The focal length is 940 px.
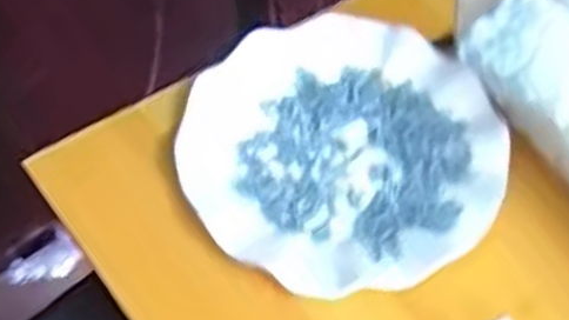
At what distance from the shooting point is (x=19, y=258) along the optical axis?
103.9 cm

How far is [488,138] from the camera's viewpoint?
1.777 feet

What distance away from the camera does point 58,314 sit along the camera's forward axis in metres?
0.590

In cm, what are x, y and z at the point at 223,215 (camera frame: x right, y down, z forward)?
(-3.3, 3.1, 51.7)

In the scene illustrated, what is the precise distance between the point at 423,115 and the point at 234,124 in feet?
0.369

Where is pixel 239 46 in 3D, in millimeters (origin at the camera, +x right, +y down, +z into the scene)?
(-27, -68, 577)

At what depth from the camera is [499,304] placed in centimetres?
49.7

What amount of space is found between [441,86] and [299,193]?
11.2 centimetres

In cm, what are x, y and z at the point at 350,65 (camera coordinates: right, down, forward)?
(4.1, -5.8, 58.0)

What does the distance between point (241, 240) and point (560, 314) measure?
0.177 metres

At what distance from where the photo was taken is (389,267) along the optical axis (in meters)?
0.490

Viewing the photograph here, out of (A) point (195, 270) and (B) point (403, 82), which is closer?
(A) point (195, 270)

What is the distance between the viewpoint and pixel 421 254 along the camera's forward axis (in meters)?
0.499

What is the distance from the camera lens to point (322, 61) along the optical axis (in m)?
0.581

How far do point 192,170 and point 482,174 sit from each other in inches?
6.46

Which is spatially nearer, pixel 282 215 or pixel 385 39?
pixel 282 215

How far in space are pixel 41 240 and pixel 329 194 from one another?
0.594 meters

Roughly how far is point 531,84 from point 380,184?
0.335 ft

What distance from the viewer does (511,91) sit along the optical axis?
53.1cm

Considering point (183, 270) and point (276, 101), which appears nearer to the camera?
point (183, 270)

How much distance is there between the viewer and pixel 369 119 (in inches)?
22.29
